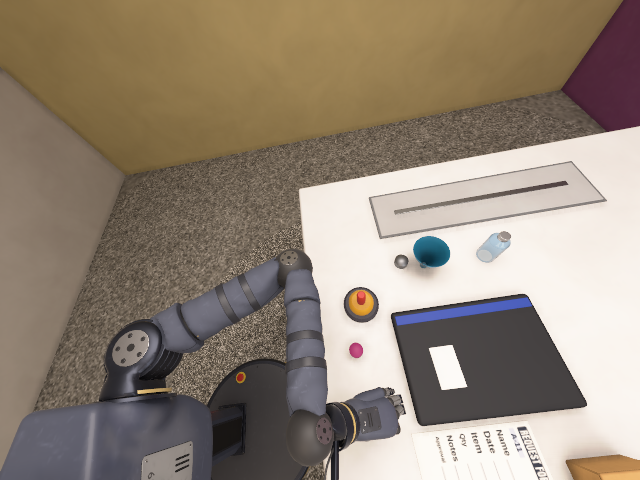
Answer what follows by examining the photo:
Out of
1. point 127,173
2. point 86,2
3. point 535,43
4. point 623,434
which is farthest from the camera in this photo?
point 127,173

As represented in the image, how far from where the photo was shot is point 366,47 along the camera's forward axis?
173.7 centimetres

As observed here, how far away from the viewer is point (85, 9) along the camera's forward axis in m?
1.415

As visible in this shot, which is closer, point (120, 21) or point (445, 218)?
point (445, 218)

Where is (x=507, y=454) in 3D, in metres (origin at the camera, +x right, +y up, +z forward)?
(0.435, -0.498, 0.567)

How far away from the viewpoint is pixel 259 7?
4.893ft

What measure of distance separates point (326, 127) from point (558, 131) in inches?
74.16

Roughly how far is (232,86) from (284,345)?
1.898 m

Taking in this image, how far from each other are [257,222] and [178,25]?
132.5 centimetres

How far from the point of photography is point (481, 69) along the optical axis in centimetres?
195.7

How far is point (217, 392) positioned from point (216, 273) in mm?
820

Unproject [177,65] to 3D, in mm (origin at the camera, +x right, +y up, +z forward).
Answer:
(-994, 1217, 1702)

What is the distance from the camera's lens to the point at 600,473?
1.543ft

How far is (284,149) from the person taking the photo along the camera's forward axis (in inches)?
91.07

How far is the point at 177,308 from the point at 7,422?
191.4 centimetres

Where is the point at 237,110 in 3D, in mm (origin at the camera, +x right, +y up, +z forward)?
(-683, 1072, 2020)

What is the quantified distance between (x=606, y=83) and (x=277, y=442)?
320.4 centimetres

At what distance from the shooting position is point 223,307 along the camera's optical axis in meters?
0.491

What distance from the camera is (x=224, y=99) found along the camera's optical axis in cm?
193.3

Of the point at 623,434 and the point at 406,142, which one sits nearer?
the point at 623,434

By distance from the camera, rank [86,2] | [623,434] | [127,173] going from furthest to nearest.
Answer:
[127,173] > [86,2] > [623,434]

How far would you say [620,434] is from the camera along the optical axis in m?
0.559

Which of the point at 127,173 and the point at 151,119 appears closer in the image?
the point at 151,119
